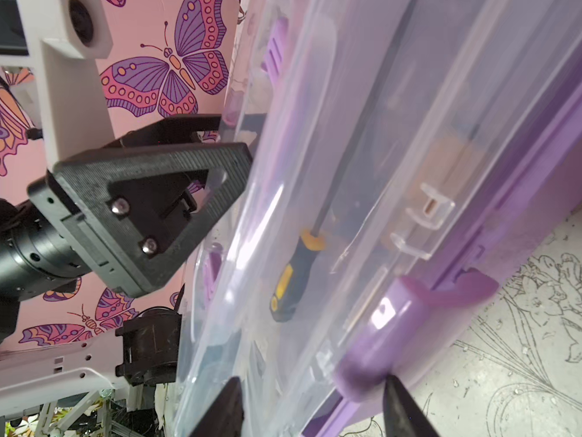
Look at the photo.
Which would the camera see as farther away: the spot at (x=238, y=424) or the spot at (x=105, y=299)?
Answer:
spot at (x=105, y=299)
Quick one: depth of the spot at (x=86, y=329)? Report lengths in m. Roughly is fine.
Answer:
0.66
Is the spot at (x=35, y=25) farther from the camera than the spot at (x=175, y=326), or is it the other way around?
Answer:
spot at (x=175, y=326)
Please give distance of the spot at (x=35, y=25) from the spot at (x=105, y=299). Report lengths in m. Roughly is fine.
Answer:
0.63
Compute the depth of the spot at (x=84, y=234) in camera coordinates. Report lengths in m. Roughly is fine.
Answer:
0.15
